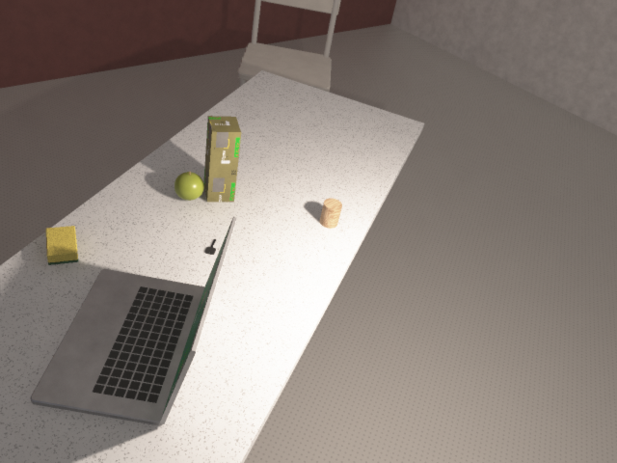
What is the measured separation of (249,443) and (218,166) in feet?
2.260

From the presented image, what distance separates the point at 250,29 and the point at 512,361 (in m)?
2.915

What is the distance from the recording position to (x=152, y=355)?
3.492 ft

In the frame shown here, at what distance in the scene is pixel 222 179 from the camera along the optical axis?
1439mm

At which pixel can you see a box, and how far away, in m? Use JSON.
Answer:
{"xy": [222, 158], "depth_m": 1.400}

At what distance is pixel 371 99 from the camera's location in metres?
3.767

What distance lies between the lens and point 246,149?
1.702 meters

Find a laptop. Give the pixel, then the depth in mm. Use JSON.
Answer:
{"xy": [129, 345], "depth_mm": 1071}

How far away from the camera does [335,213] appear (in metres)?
1.444

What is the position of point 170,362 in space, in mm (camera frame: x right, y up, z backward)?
(-254, -240, -1058)

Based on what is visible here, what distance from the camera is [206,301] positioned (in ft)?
3.026

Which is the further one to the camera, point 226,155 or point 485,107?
point 485,107

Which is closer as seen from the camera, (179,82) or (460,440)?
(460,440)

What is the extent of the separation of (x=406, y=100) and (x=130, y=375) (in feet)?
10.471

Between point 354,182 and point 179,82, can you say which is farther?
point 179,82

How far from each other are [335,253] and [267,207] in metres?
0.228

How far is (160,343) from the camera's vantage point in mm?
1086

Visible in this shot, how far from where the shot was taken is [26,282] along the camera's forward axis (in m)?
1.167

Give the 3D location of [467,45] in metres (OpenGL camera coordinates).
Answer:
(1.264, 1.479, -4.587)
